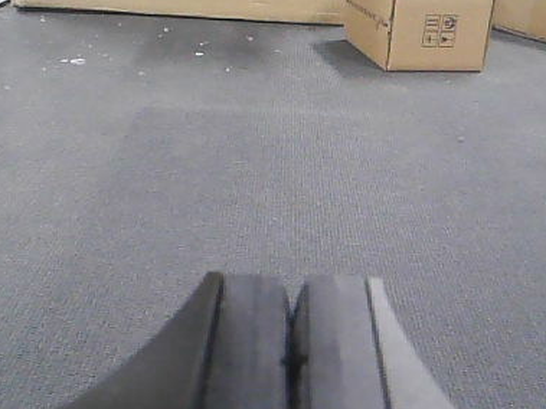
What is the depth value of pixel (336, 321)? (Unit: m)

0.104 metres.

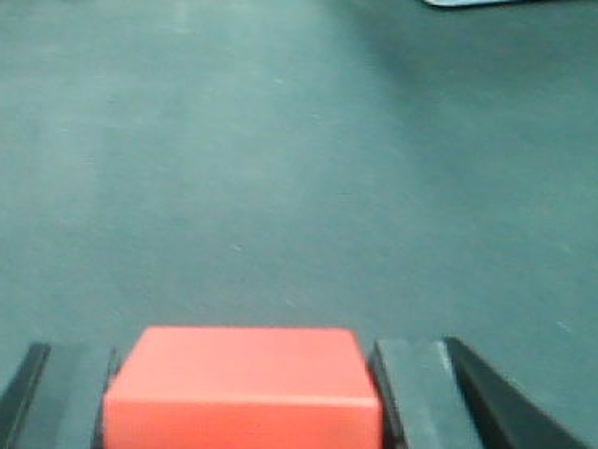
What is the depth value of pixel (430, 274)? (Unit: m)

0.499 metres.

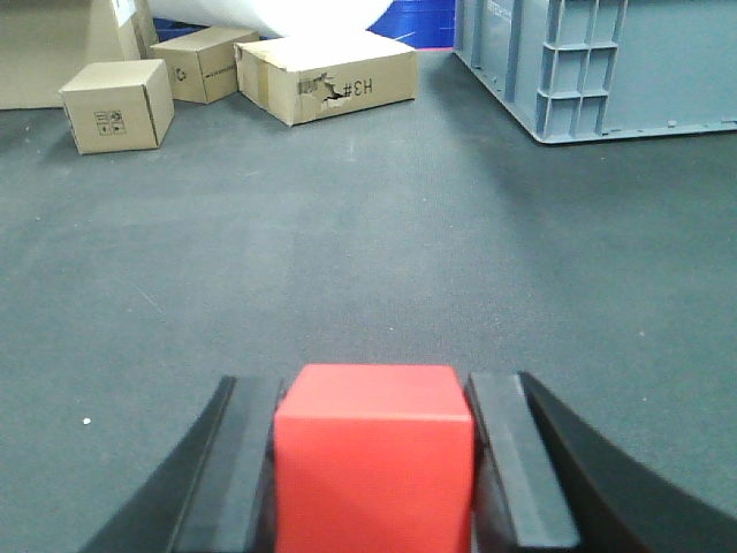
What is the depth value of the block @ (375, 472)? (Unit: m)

0.093 metres.

